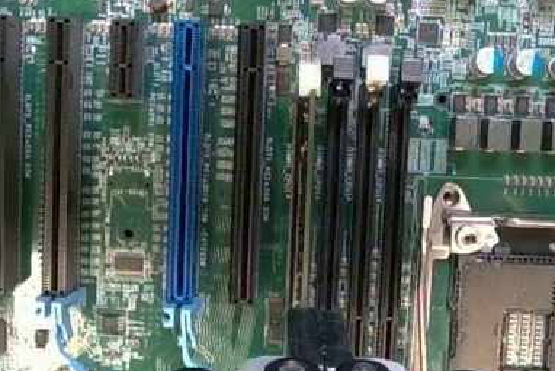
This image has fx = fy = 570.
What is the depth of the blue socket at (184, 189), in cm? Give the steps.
True span ≈ 9.0 cm
Edges: (181, 306), (190, 21)
Span in pixels = √((190 − 181)² + (306 − 21)²) = 285 px
Depth = focal length × true span ÷ span in pixels = 570 × 9.0 ÷ 285 = 18.0 cm
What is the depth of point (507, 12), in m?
0.186
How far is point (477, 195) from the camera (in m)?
0.189
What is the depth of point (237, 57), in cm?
18.4
